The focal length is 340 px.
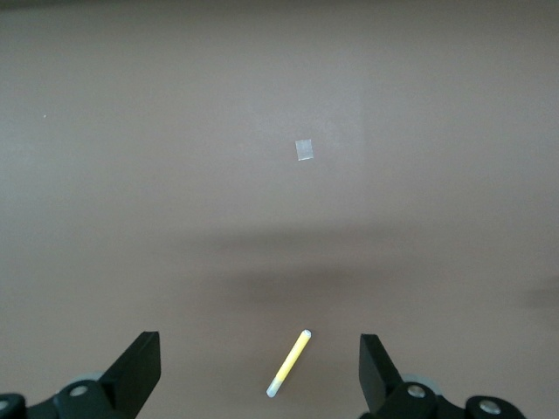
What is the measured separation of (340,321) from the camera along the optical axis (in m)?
0.555

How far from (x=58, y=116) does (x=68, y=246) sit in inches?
8.48

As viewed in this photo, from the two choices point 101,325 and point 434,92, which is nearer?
point 434,92

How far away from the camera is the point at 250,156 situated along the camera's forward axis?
532mm

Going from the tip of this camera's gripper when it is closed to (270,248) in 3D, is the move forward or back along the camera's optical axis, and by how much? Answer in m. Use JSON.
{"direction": "forward", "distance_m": 0.384}

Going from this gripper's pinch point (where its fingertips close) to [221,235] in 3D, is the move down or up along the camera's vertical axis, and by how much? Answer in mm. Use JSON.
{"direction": "up", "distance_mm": 27}

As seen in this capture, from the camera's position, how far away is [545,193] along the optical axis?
0.510 m

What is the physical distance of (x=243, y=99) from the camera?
52.2 cm

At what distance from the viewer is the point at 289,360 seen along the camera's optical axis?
1.846ft

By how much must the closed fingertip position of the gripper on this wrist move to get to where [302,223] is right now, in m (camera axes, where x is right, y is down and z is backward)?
(0.043, -0.047, -0.375)

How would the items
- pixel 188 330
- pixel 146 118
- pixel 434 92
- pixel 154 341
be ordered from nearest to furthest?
1. pixel 154 341
2. pixel 434 92
3. pixel 146 118
4. pixel 188 330

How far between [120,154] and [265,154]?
23.8 cm

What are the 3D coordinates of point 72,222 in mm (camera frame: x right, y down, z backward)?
(-353, 15, -565)

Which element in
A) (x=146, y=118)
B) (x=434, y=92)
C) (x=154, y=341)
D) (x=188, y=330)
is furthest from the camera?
(x=188, y=330)

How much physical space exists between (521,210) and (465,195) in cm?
8.7

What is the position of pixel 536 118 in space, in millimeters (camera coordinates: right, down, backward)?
(378, -141, -498)

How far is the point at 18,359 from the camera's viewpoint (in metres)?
0.602

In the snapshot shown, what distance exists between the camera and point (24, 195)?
56.5 cm

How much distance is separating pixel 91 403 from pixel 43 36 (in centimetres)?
63.4

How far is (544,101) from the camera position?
494 millimetres

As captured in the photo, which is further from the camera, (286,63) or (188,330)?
(188,330)

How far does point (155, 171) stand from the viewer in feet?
1.788

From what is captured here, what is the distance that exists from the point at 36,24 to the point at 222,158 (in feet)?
1.179

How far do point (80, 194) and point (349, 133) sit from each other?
449mm

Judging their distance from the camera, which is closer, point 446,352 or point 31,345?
point 446,352

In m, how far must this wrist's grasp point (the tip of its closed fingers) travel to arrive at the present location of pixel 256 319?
0.418

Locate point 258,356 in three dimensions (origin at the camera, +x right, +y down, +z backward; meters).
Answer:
(-0.041, 0.243, -0.572)
